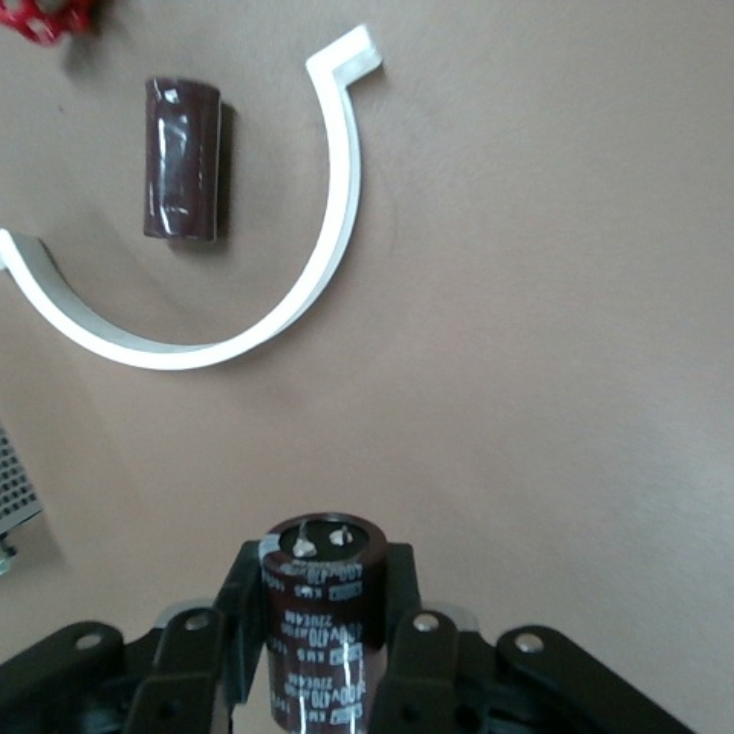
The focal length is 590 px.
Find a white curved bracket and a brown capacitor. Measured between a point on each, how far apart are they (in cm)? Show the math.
White curved bracket: at (352, 57), depth ≈ 21.9 cm
Brown capacitor: at (182, 106), depth ≈ 22.9 cm
Gap in the image plane ≈ 6.8 cm
Depth gap = 22.9 - 21.9 = 1.0 cm
Straight-line distance = √(gap in the image plane² + depth gap²) = √(6.8² + 1.0²) = 6.9 cm
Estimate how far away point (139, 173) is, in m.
0.263
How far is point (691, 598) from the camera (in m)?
0.260
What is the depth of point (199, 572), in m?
0.296
